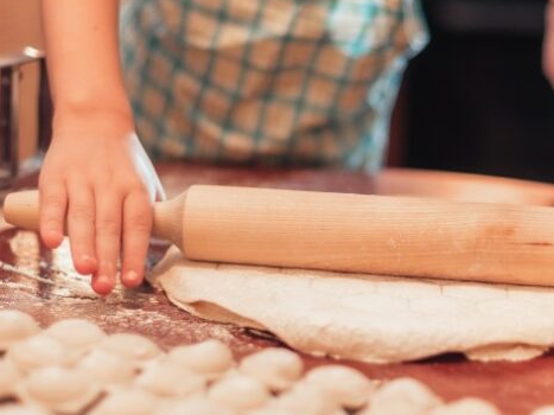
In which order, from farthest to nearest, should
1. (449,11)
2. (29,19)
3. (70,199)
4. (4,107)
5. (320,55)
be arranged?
(449,11) > (29,19) > (320,55) > (4,107) > (70,199)

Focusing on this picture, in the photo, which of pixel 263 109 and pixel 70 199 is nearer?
pixel 70 199

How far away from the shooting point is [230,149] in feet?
4.71

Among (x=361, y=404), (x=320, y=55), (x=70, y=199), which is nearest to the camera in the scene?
(x=361, y=404)

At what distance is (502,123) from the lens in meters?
2.60

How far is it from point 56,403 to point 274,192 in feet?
0.92

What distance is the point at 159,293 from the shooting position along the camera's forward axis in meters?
0.91

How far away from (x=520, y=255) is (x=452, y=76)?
5.67 ft

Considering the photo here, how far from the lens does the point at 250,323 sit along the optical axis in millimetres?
835

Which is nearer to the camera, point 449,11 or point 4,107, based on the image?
point 4,107

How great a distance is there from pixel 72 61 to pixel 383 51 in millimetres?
493

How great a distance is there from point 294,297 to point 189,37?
1.99 feet

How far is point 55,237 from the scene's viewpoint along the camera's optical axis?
2.86ft

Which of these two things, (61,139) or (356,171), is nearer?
(61,139)

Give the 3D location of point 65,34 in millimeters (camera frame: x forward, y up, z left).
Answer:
(1053, 142, 174)

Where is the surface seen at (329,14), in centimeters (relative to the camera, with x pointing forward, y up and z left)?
(138, 21, -6)

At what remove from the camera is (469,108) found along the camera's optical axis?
259 cm

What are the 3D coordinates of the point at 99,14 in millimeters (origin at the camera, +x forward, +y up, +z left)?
(1066, 161, 149)

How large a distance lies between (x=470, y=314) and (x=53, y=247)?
287 mm

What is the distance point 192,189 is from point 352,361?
191 mm

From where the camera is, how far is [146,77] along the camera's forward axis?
4.87 feet

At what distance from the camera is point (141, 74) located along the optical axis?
4.89 feet

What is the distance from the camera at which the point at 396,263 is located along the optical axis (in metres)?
0.89
